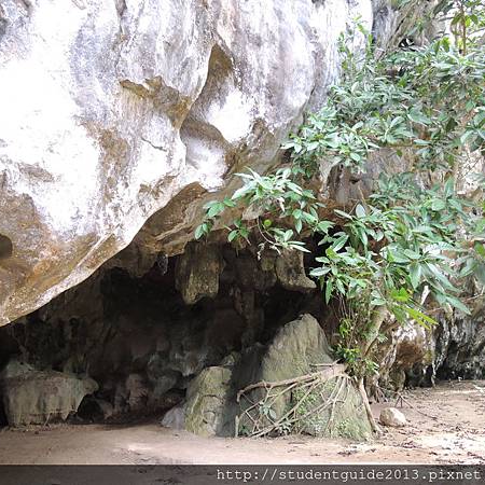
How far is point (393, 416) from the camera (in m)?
7.441
